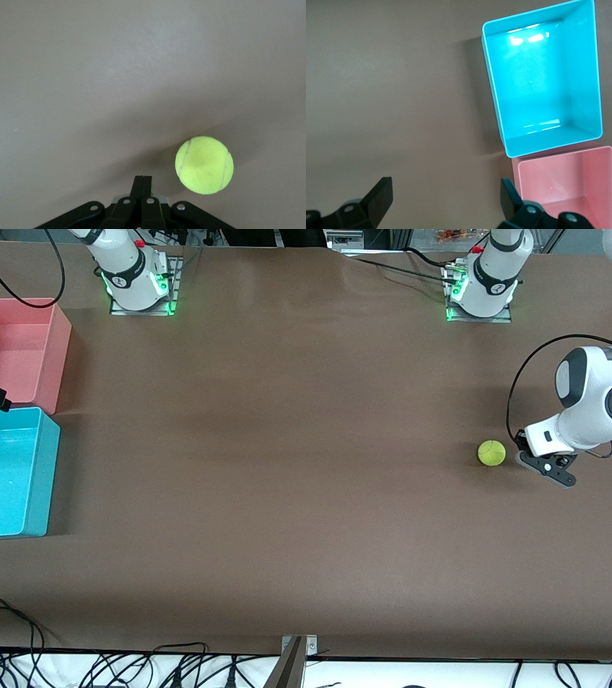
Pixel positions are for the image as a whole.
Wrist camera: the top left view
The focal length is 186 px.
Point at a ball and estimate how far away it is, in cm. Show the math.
Location: (204, 165)
Opposite edges: (175, 165), (233, 165)
Size in the image = 233 - 175 = 58 px
Physical size ≈ 6.3 cm
Distance from the camera = focal length × physical size / size in the image = 186 × 6.3 / 58 = 20.2 cm
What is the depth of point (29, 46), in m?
0.22
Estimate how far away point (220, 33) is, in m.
0.21
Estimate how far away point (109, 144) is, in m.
0.24
